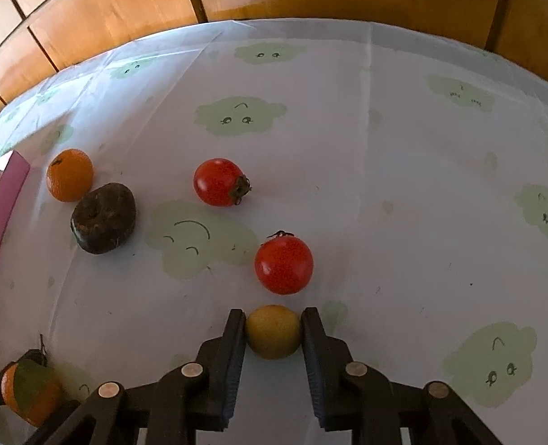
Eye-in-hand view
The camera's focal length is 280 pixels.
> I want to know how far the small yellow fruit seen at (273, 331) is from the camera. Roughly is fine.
~0.10 m
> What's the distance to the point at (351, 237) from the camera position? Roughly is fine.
~0.13 m
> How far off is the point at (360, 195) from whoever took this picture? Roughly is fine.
~0.14 m
